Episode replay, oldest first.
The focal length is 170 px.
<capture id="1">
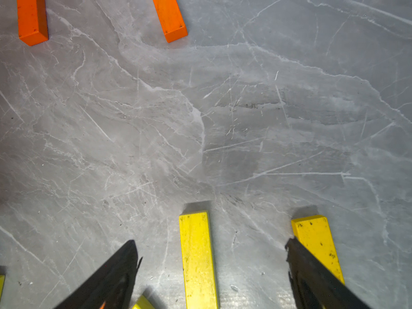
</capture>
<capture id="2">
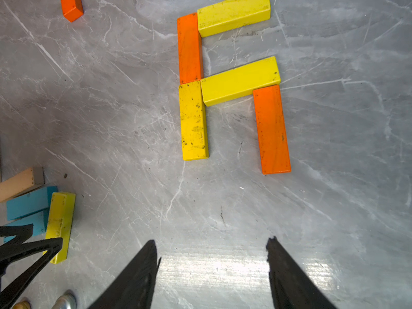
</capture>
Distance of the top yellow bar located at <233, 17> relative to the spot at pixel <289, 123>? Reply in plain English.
The spot at pixel <289, 123> and the top yellow bar located at <233, 17> sit about 139 mm from each other.

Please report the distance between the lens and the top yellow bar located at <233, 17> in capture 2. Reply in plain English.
The camera's distance to the top yellow bar located at <233, 17> in capture 2 comes out to 209 mm.

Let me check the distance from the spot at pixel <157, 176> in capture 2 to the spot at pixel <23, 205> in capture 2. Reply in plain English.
The 3D distance between the spot at pixel <157, 176> in capture 2 and the spot at pixel <23, 205> in capture 2 comes to 227 mm.

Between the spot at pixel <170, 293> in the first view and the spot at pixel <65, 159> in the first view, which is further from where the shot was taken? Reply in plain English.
From the camera's viewpoint, the farther of the spot at pixel <65, 159> in the first view and the spot at pixel <170, 293> in the first view is the spot at pixel <65, 159> in the first view.

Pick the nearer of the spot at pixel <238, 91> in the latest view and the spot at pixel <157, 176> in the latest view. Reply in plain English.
From the camera's viewpoint, the closer of the spot at pixel <238, 91> in the latest view and the spot at pixel <157, 176> in the latest view is the spot at pixel <238, 91> in the latest view.

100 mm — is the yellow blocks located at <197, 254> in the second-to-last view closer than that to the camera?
nope

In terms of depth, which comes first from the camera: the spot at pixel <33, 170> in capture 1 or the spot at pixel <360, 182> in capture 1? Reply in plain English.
The nearer to the camera, of the spot at pixel <33, 170> in capture 1 and the spot at pixel <360, 182> in capture 1, is the spot at pixel <360, 182> in capture 1.

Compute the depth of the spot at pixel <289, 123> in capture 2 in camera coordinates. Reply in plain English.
The range from the camera to the spot at pixel <289, 123> in capture 2 is 192 mm.

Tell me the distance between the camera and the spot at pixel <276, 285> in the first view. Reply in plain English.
From where the picture was taken, the spot at pixel <276, 285> in the first view is about 170 mm away.

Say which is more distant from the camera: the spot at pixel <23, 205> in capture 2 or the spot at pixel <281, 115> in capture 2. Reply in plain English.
Of the spot at pixel <23, 205> in capture 2 and the spot at pixel <281, 115> in capture 2, the more remote from the camera is the spot at pixel <23, 205> in capture 2.

